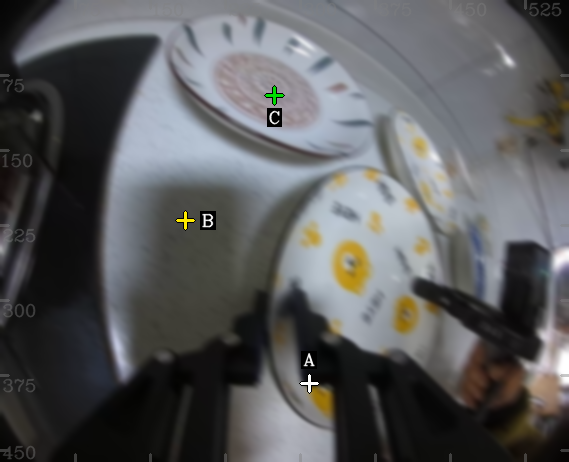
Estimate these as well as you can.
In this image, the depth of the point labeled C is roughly 7 in.
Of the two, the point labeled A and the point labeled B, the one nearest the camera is the point labeled A.
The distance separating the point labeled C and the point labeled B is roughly 6 in.
